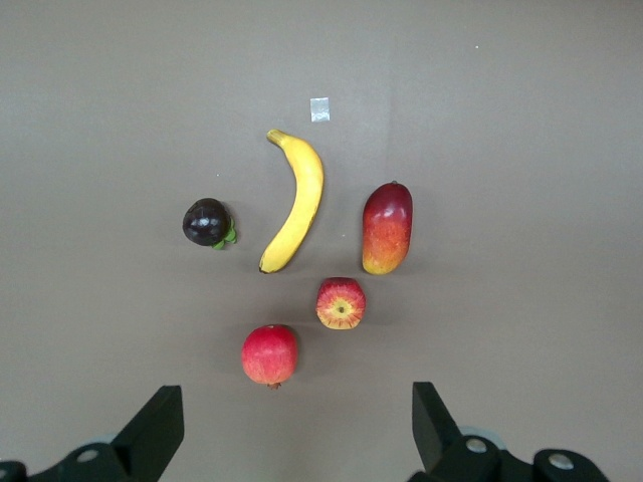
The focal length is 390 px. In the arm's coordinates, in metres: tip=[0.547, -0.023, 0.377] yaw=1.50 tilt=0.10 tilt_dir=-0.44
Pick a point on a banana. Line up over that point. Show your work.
Banana: at (304, 161)
Where the gripper would land: (327, 240)
Offset right in the image ≈ -0.026 m
Offset up in the image ≈ 0.107 m
Image right, in the arm's axes = (cos(yaw), sin(yaw)) = (cos(1.50), sin(1.50)) = (0.071, 0.997)
Image up, in the arm's axes = (-sin(yaw), cos(yaw)) = (-0.997, 0.071)
Move = offset right × image right + offset up × image up = -0.026 × (0.071, 0.997) + 0.107 × (-0.997, 0.071) = (-0.109, -0.018) m
Target = tip + move = (0.547, -0.023) + (-0.109, -0.018) = (0.438, -0.041) m
Distance to move = √((-0.109)² + (-0.018)²) = 0.110 m
Lined up before moving (within 0.02 m)? 0.110 ≥ 0.02, so no
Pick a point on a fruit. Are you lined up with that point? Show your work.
Fruit: at (387, 220)
Where the gripper would land: (327, 240)
Offset right in the image ≈ 0.076 m
Offset up in the image ≈ 0.033 m
Image right, in the arm's axes = (cos(yaw), sin(yaw)) = (cos(1.50), sin(1.50)) = (0.071, 0.997)
Image up, in the arm's axes = (-sin(yaw), cos(yaw)) = (-0.997, 0.071)
Move = offset right × image right + offset up × image up = 0.076 × (0.071, 0.997) + 0.033 × (-0.997, 0.071) = (-0.028, 0.078) m
Target = tip + move = (0.547, -0.023) + (-0.028, 0.078) = (0.519, 0.055) m
Distance to move = √((-0.028)² + 0.078²) = 0.083 m
Lined up (within 0.02 m)? 0.083 ≥ 0.02, so no
